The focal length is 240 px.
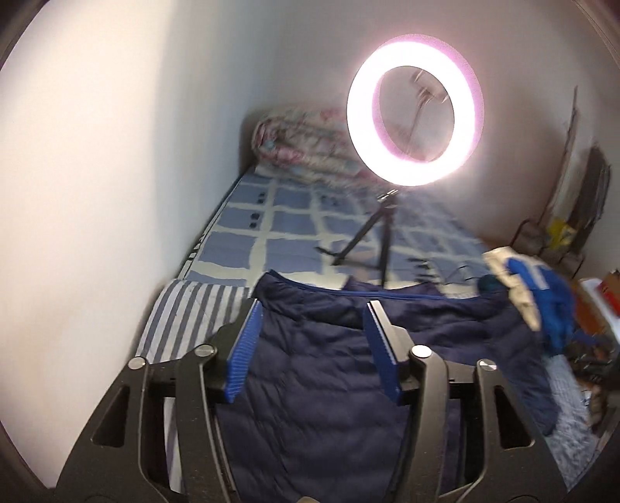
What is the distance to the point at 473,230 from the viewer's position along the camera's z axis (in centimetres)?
168.8

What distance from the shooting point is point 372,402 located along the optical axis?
9.95 inches

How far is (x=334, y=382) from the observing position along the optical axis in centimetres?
27.0

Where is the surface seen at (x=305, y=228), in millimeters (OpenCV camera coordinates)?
(-20, -43, 642)

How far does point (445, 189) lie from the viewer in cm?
147.0

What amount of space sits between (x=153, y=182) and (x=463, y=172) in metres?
1.76

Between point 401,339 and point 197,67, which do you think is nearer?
point 401,339

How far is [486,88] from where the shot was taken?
102.3cm

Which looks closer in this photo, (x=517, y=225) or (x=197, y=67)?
(x=197, y=67)

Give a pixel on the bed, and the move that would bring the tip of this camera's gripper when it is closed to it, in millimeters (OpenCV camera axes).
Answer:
(248,228), offset (-164, -74, 462)

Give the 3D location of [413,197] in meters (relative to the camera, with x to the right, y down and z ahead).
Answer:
(0.507, -0.236, 1.114)

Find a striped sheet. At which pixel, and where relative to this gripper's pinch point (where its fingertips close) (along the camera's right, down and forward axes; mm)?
(186,313), offset (-194, 73, 186)

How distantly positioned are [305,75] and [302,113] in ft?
1.36

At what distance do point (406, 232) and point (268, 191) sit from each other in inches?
19.58

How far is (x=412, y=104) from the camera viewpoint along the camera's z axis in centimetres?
33.1

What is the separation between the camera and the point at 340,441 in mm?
201

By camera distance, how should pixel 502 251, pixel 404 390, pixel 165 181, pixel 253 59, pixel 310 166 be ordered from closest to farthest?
pixel 404 390 < pixel 165 181 < pixel 502 251 < pixel 253 59 < pixel 310 166

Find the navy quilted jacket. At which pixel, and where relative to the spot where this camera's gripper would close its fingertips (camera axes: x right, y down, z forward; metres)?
(310, 387), offset (-0.003, 0.143, 0.126)

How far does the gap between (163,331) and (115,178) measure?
219mm

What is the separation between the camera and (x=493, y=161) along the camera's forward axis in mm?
1340
